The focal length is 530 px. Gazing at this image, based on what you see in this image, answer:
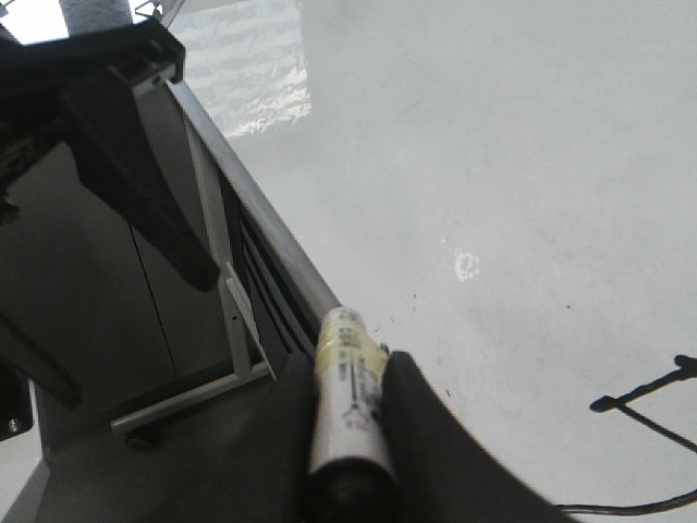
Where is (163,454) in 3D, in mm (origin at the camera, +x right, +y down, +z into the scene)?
(-386, 418, 1099)

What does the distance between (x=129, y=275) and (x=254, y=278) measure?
0.422m

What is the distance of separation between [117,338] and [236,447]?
110.7cm

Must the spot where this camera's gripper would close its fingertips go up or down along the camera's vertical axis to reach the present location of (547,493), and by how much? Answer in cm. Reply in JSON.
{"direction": "down", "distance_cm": 7.4}

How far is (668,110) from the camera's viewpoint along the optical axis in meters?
0.251

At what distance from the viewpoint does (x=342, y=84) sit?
42.2 centimetres

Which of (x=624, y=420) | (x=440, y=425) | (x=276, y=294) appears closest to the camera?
(x=440, y=425)

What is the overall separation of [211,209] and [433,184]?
0.602m

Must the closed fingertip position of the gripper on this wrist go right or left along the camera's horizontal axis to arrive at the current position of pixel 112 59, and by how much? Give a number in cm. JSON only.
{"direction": "left", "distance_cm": 8.0}

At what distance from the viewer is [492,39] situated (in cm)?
33.4

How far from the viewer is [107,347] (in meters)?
1.075

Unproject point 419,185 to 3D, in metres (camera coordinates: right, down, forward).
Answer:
(0.042, -0.041, 0.336)

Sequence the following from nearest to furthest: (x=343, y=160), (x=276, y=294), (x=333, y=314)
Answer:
(x=333, y=314) → (x=343, y=160) → (x=276, y=294)

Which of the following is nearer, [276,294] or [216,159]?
[216,159]

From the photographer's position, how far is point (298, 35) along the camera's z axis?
0.487 meters

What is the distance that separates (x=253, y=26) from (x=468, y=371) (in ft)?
1.392

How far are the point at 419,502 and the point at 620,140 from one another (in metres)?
0.244

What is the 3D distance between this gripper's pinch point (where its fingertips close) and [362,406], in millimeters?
23

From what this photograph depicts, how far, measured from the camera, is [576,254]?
25.8 cm

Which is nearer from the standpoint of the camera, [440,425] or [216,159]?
[440,425]

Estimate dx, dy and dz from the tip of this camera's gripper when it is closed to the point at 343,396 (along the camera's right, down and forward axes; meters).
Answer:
(-0.002, -0.005, -0.019)

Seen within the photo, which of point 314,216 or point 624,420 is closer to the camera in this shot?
point 624,420

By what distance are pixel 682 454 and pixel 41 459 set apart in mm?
378

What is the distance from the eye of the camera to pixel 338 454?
0.084 meters

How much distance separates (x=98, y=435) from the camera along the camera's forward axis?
3.847 ft

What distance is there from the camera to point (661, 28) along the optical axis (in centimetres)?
26.5

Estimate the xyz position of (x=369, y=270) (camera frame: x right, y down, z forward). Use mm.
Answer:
(11, 13, 341)
